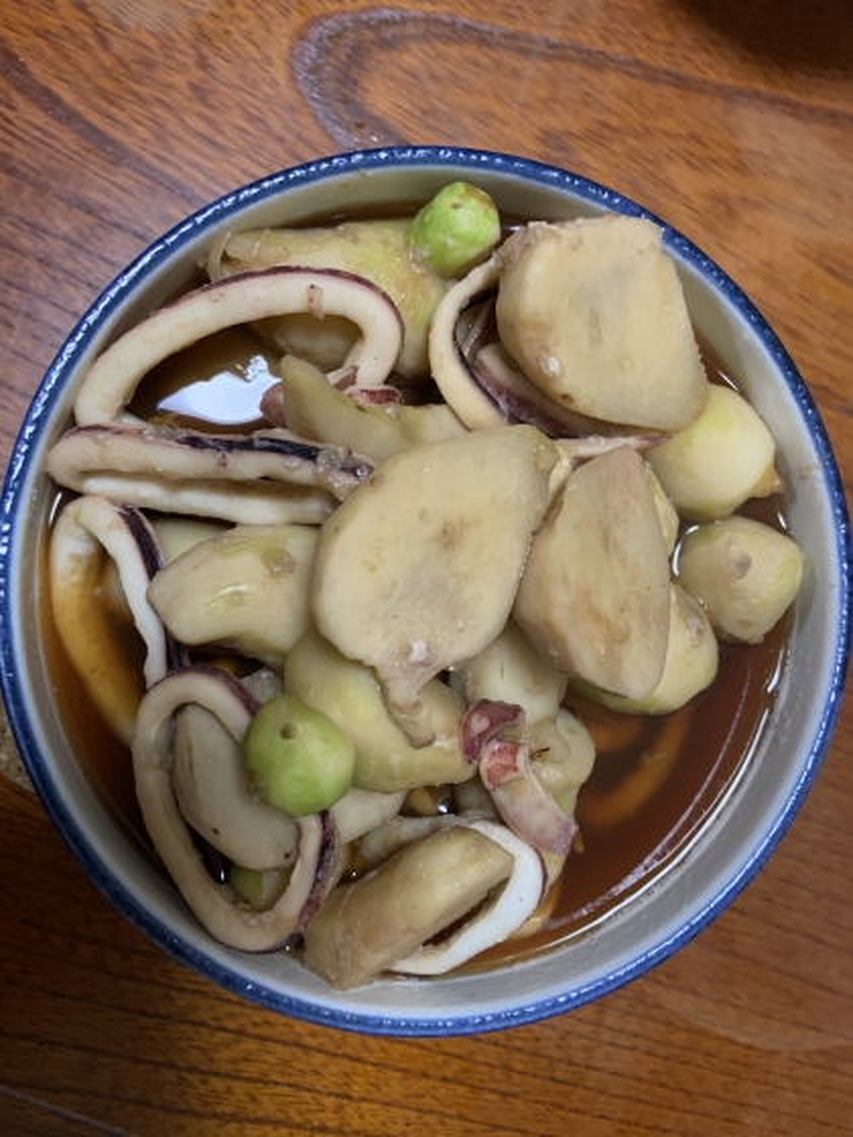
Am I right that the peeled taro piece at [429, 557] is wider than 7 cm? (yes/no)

no

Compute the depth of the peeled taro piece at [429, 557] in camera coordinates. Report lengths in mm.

approx. 260 mm

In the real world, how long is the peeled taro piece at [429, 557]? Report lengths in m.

approx. 0.050 m

